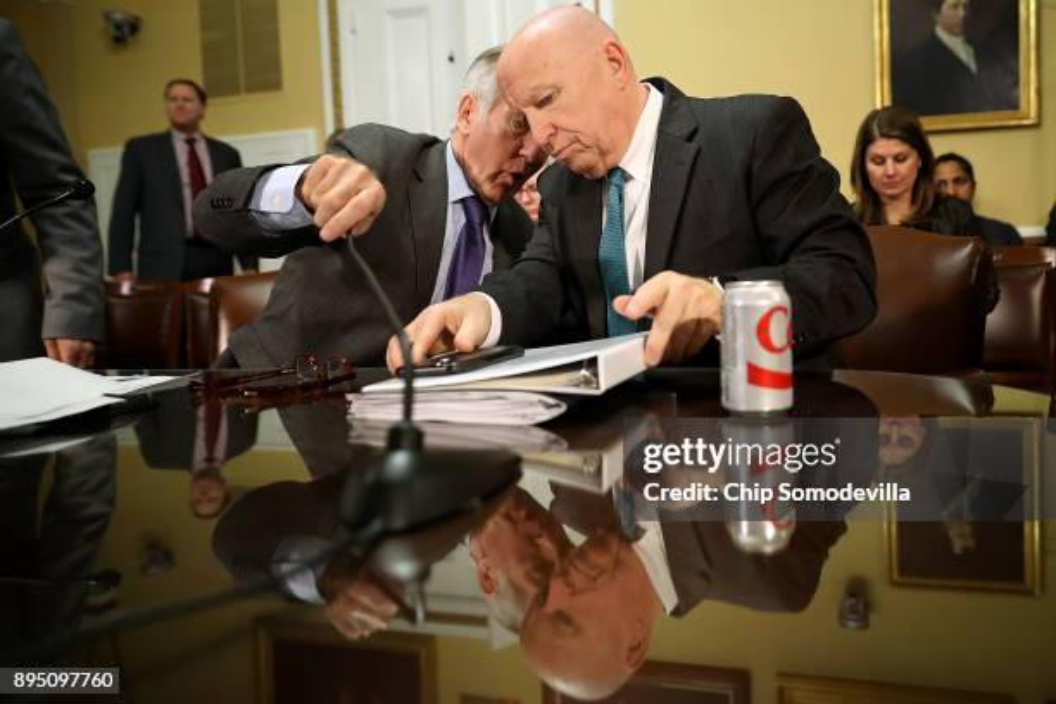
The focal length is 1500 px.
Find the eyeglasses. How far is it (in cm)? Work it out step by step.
Position in the image: (278, 392)
Opposite edges: (194, 396), (354, 370)
Span in the image = sqrt((354 - 194)**2 + (396 - 370)**2) = 162 px
Actual span ~ 16.8 cm
Distance = focal length * actual span / span in the image = 1500 * 16.8 / 162 = 155.6 cm
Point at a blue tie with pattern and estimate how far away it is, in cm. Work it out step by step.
Position in the image: (615, 256)
Opposite edges: (613, 169), (616, 335)
Span in the image = sqrt((616 - 613)**2 + (335 - 169)**2) = 166 px
Actual span ~ 21.5 cm
Distance = focal length * actual span / span in the image = 1500 * 21.5 / 166 = 194.3 cm
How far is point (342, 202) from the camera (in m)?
1.62
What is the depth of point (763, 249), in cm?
191.8
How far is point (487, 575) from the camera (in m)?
0.88
